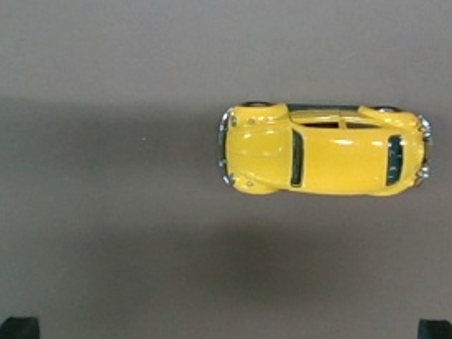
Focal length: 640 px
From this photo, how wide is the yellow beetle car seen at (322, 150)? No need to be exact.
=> 5 centimetres
